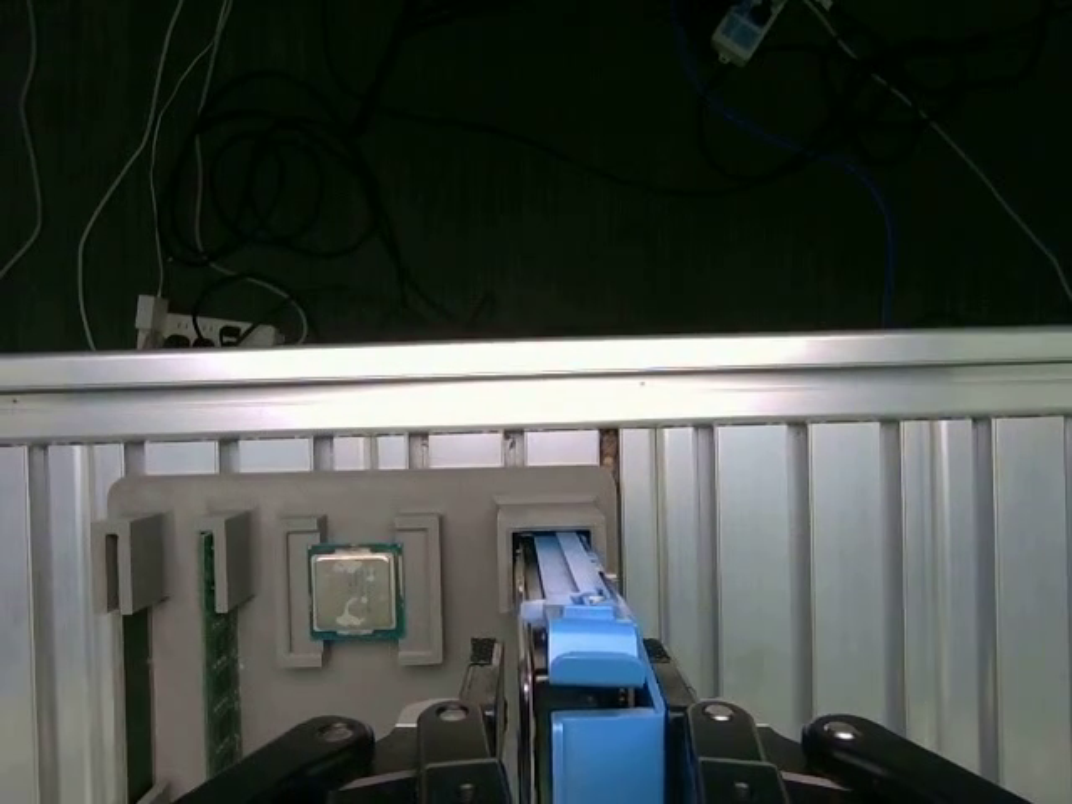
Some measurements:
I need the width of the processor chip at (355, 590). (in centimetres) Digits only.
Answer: 3.5
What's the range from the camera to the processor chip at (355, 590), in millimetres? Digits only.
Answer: 256
